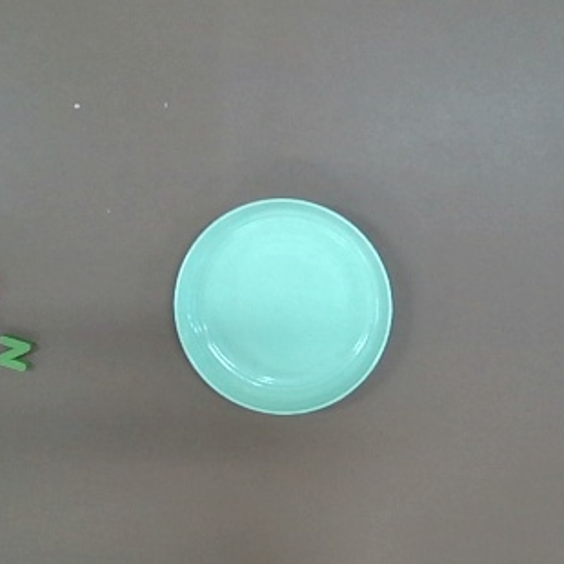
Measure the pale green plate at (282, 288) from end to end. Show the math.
True span ≈ 19.8 cm
Edges: (206, 230), (359, 383)
Span in the image = √((359 − 206)² + (383 − 230)²) = 216 px
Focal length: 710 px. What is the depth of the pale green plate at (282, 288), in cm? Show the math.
Distance from the camera = focal length × true span ÷ span in the image = 710 × 19.8 ÷ 216 = 65.1 cm
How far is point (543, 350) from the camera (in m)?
0.665
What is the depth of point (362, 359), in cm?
65.4
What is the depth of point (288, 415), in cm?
68.3
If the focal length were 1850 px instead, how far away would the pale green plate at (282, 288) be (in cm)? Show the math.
Distance from the camera = focal length × true span ÷ span in the image = 1850 × 19.8 ÷ 216 = 169.6 cm
